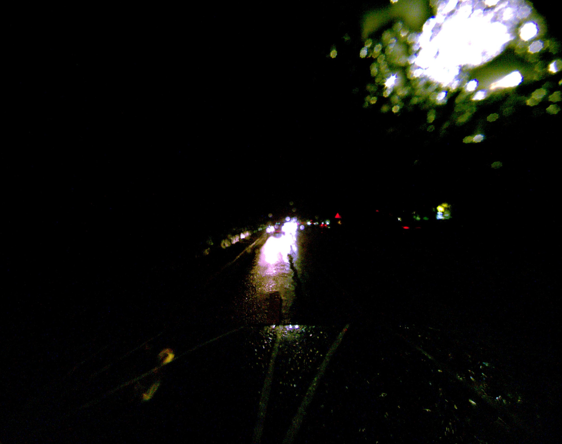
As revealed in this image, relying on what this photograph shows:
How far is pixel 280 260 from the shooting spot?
856 centimetres

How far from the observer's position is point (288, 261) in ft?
27.4

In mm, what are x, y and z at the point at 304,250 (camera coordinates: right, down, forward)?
(1321, 1525, 11357)

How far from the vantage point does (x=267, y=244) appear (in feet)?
49.7

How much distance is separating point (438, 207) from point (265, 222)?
64908 millimetres

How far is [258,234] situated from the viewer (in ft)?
75.4

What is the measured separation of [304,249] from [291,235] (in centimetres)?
1121

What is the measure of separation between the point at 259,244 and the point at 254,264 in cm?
675

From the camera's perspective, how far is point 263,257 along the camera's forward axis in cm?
952

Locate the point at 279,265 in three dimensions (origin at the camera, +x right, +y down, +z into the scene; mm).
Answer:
(-87, 1601, 7714)

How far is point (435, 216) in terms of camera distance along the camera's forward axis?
207 ft

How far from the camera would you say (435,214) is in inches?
2491

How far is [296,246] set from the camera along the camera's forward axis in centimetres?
1302

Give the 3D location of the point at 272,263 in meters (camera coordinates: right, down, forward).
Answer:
(-0.42, 1.61, 8.03)

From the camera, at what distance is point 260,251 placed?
11.5 metres
